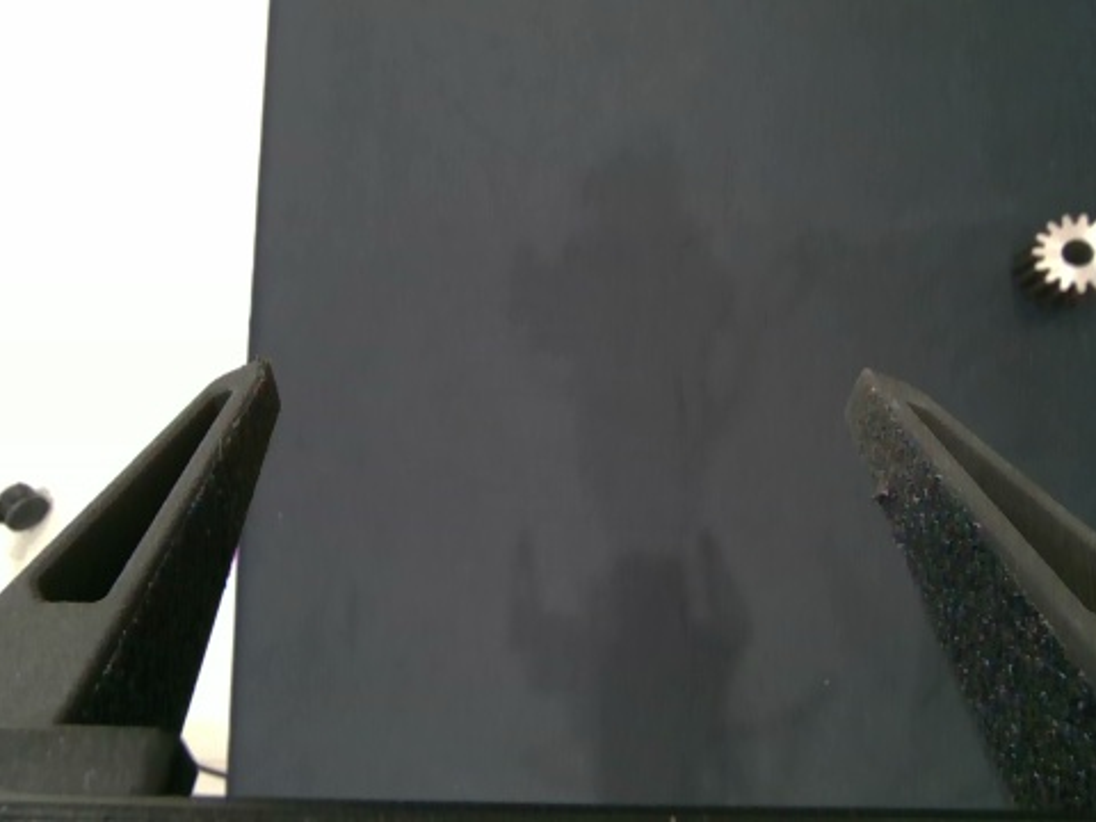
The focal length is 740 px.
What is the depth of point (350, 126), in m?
0.510
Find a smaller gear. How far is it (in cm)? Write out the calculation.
Location: (1074, 261)
Opposite edges: (1070, 215), (1070, 295)
Size in the image = 295 − 215 = 80 px
Physical size ≈ 4.2 cm
Depth = focal length × physical size ÷ size in the image = 740 × 4.2 ÷ 80 = 38.9 cm
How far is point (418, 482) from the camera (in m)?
0.465
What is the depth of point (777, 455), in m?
0.427
